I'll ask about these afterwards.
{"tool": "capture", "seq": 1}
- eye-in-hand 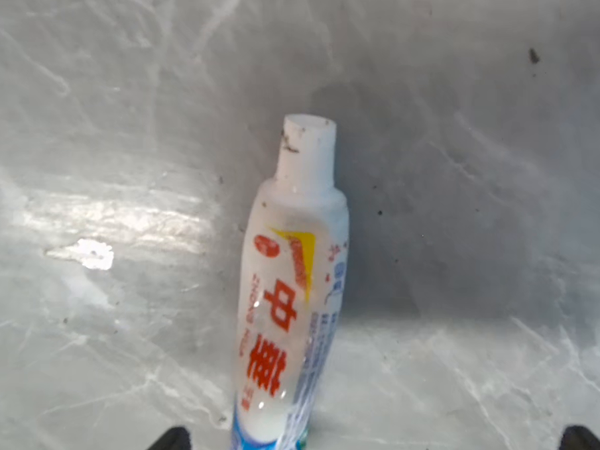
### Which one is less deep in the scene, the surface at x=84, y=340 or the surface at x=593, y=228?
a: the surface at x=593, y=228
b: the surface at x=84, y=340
a

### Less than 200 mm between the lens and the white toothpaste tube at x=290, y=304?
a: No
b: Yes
b

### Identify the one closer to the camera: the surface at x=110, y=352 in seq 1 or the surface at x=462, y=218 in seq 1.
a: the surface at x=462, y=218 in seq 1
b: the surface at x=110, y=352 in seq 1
a

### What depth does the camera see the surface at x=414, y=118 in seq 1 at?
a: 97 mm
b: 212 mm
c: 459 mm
a

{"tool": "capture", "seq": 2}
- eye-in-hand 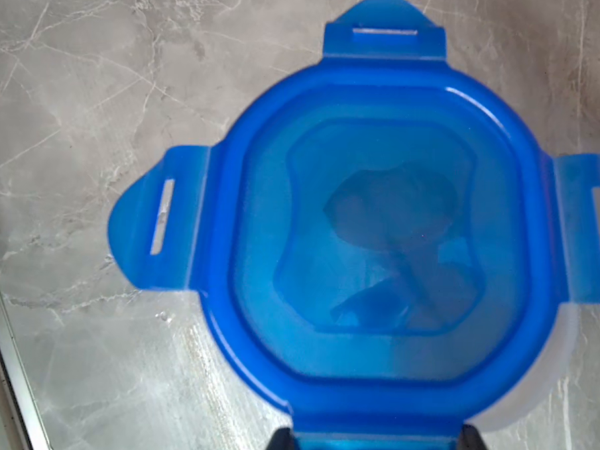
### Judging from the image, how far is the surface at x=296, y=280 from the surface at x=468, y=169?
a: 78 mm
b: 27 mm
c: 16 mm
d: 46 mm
d

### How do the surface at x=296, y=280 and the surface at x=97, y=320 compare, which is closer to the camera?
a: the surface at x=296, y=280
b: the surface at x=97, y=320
a

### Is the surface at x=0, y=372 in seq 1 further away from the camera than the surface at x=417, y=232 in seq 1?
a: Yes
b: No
a

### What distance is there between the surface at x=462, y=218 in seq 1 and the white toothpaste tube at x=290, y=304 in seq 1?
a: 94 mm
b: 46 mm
b

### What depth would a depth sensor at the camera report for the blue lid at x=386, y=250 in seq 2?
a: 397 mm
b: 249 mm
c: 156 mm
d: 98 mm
d

